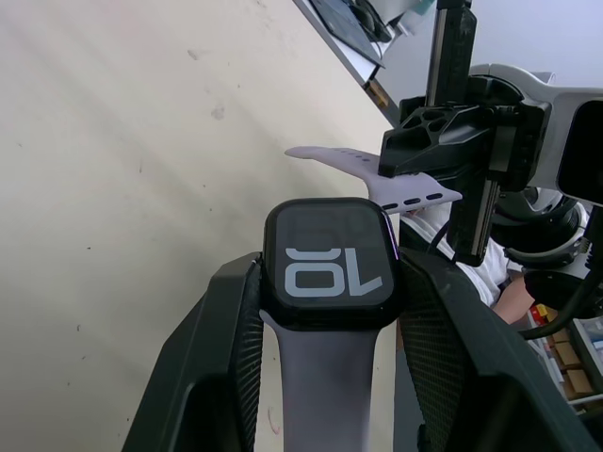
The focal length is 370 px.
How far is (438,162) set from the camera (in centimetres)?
13.5

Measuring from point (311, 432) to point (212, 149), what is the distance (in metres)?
0.200

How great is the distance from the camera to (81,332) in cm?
13.8

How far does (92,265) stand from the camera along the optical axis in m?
0.154

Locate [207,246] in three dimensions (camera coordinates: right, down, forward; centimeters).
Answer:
(-5.1, 1.2, 20.5)

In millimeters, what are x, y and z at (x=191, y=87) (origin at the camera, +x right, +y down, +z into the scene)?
(-78, -101, 269)

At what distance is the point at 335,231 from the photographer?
0.330 feet

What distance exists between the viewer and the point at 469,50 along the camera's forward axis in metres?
0.158

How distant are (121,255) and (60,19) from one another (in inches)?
5.79

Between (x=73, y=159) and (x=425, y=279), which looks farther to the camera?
(x=73, y=159)

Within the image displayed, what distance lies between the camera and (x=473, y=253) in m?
0.183

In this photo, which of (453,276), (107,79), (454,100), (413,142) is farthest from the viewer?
(107,79)

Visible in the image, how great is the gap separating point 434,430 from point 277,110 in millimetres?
320

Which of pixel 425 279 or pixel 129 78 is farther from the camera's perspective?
pixel 129 78

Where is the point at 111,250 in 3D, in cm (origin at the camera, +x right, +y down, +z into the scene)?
(-8.3, 1.1, 16.4)

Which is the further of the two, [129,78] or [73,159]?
[129,78]

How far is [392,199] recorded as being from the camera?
122 mm

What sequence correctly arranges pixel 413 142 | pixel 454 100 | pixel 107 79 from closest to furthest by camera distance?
pixel 413 142
pixel 454 100
pixel 107 79

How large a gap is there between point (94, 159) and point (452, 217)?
0.181 meters

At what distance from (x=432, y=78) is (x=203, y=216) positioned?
13.9cm

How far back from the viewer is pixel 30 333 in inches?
4.97

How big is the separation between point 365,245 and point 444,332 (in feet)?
0.115

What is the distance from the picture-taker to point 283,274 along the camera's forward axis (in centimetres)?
9.0
